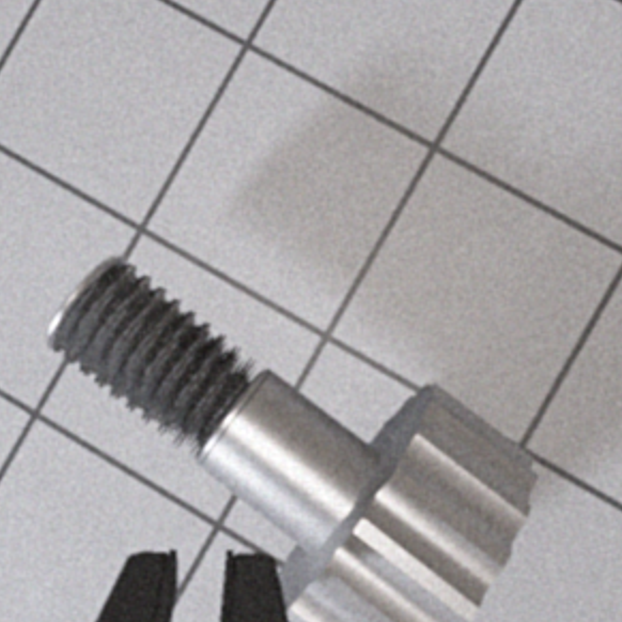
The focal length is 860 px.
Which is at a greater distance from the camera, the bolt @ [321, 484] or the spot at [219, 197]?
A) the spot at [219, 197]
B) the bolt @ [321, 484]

A)

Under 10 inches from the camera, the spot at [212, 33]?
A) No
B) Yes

B)

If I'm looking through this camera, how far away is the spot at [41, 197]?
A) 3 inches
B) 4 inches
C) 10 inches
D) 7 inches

D)

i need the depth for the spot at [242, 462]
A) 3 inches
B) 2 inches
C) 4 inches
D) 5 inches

D)

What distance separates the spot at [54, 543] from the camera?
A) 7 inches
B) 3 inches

A)

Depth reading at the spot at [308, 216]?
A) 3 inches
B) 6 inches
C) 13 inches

B)

